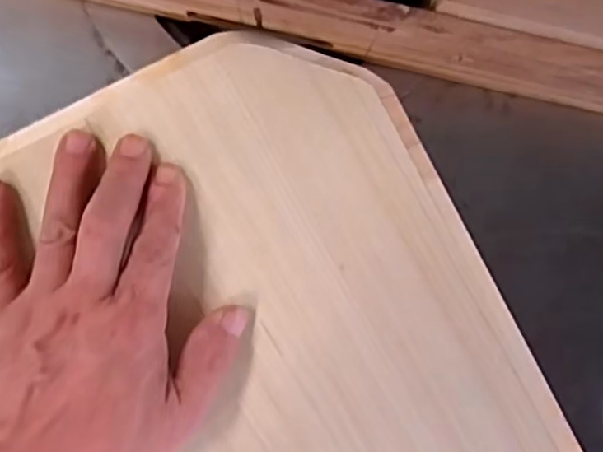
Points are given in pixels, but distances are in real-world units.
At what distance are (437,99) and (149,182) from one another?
0.550ft

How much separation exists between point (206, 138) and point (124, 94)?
1.87 inches

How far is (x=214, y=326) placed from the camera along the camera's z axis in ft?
1.069

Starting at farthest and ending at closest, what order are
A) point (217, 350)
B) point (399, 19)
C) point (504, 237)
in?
1. point (504, 237)
2. point (217, 350)
3. point (399, 19)

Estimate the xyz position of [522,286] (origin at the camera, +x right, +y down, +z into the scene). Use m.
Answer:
(0.134, 0.036, 0.354)

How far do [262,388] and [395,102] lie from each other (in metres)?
0.177

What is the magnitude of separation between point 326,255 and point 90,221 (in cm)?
12.1

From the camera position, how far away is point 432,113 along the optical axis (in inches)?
13.90

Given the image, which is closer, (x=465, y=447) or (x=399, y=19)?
(x=399, y=19)

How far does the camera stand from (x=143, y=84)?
0.339 m

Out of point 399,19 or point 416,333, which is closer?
point 399,19

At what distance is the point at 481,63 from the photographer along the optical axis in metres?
0.307

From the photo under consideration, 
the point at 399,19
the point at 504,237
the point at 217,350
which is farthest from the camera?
the point at 504,237

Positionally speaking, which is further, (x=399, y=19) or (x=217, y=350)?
(x=217, y=350)

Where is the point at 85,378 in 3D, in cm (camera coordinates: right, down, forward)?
(-9.8, 7.1, 29.7)

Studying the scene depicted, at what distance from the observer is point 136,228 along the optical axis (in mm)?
323

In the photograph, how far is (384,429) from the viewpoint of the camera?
1.135 feet

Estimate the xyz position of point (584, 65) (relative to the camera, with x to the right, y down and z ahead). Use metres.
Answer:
(0.137, -0.078, 0.281)

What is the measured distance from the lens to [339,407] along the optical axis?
1.132ft

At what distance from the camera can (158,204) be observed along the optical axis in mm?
323

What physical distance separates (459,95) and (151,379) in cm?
22.8

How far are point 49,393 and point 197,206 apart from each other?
4.50 inches

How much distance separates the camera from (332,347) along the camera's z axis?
345 mm
